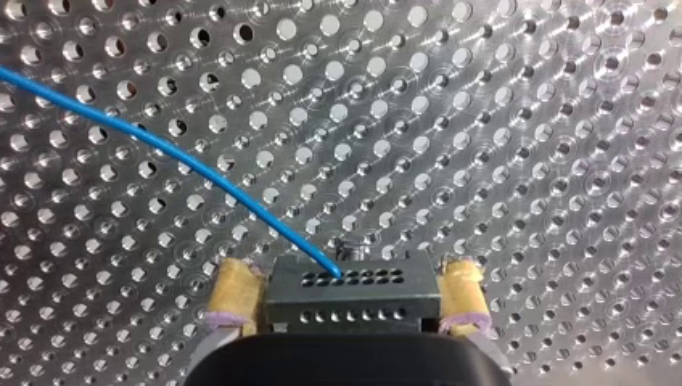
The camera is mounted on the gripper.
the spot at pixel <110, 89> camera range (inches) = 9.1
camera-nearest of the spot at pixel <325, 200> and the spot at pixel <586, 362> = spot at pixel <325, 200>
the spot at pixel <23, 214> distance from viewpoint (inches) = 10.1
